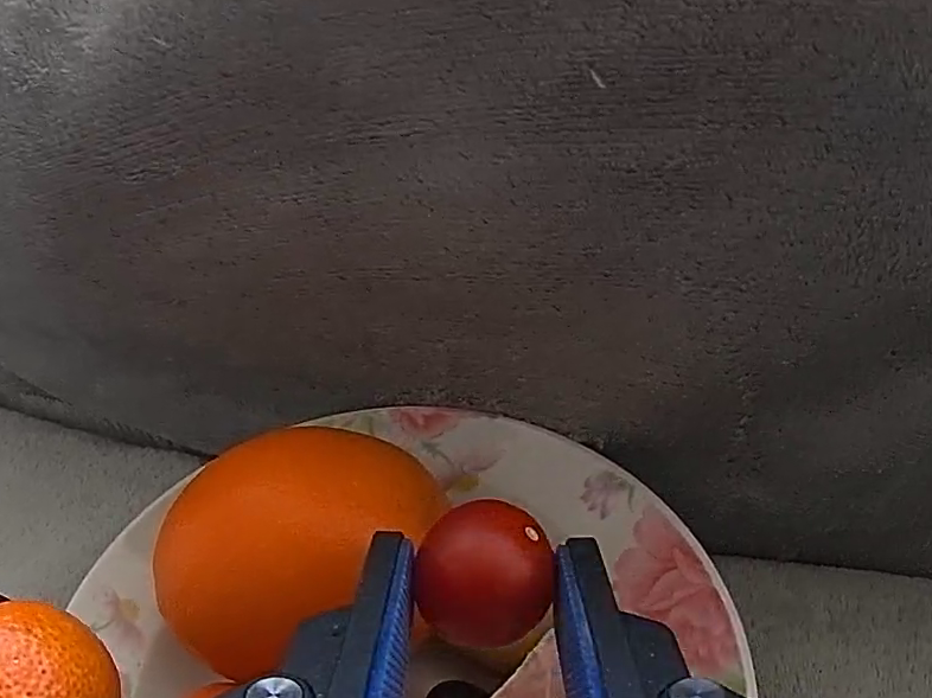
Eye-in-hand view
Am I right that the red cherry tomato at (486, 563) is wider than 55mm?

Nope

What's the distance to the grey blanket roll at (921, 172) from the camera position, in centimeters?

Roughly 10.5cm

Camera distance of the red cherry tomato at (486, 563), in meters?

Roughly 0.114m

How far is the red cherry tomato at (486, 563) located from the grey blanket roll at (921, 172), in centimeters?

Roughly 9.9cm

